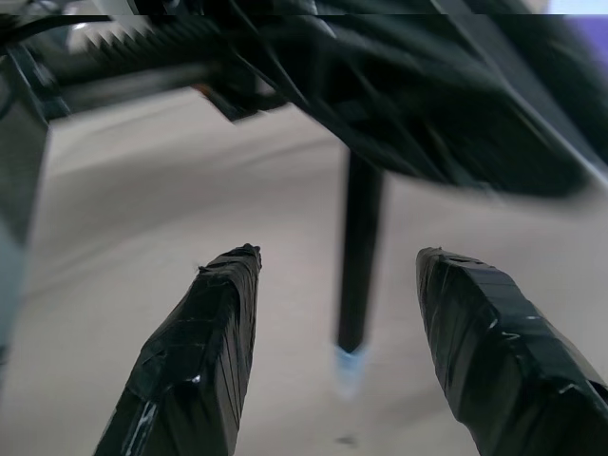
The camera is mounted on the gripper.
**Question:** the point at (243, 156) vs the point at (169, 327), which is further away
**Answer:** the point at (243, 156)

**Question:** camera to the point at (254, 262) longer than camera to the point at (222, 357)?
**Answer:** yes

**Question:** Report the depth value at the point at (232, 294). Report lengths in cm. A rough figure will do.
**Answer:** 7 centimetres

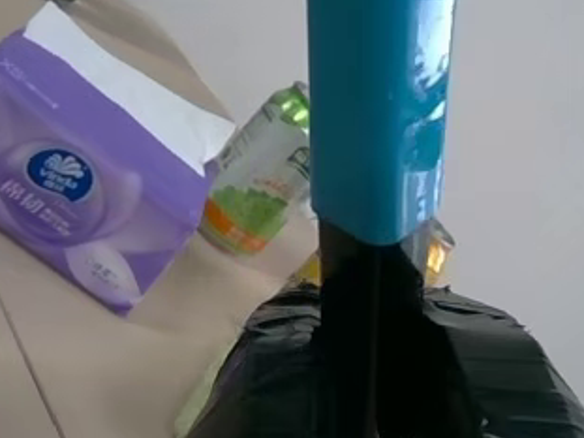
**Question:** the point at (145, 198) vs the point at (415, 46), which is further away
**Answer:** the point at (145, 198)

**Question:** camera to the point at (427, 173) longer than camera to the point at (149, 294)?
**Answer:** no

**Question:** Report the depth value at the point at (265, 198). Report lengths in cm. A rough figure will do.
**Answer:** 46 centimetres

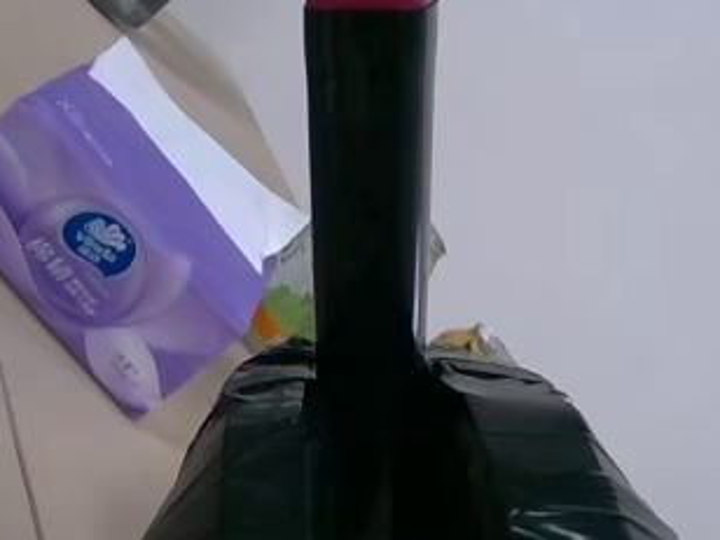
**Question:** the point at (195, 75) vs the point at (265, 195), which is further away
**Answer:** the point at (195, 75)

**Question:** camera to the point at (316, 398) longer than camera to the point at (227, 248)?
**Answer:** no

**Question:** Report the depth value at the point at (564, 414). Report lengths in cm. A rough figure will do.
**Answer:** 8 centimetres

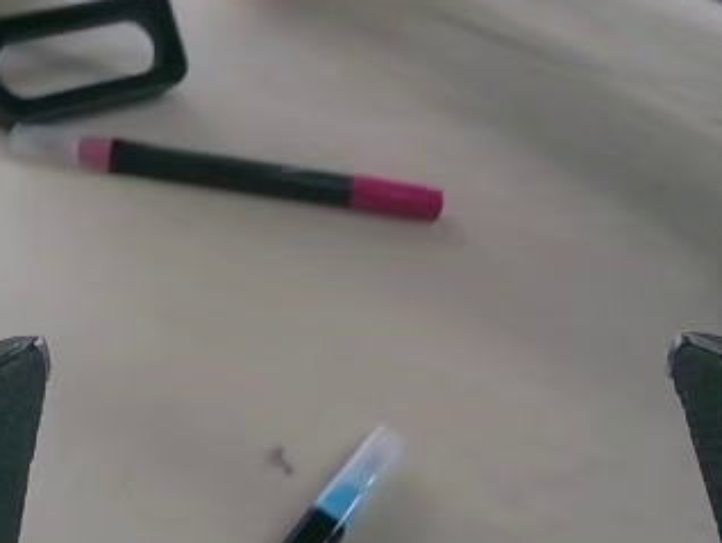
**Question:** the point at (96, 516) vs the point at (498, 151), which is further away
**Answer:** the point at (498, 151)

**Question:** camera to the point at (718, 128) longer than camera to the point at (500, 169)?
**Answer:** yes

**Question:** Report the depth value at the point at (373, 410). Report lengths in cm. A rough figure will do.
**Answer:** 24 centimetres

